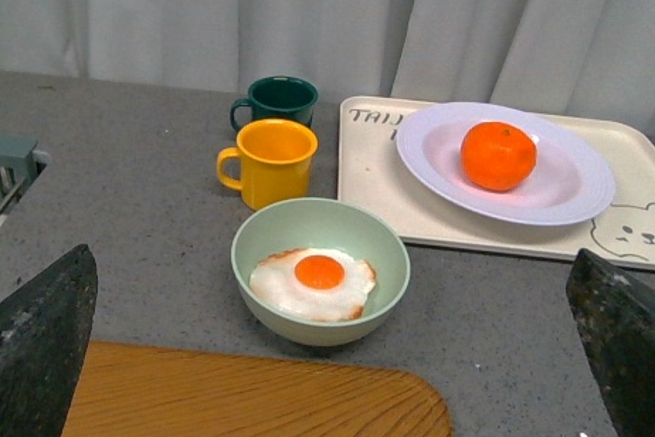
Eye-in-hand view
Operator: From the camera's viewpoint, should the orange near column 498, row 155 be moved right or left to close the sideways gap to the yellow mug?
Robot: Left
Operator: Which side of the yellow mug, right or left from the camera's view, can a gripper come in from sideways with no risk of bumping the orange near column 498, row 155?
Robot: Left
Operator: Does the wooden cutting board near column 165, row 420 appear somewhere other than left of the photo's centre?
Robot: No
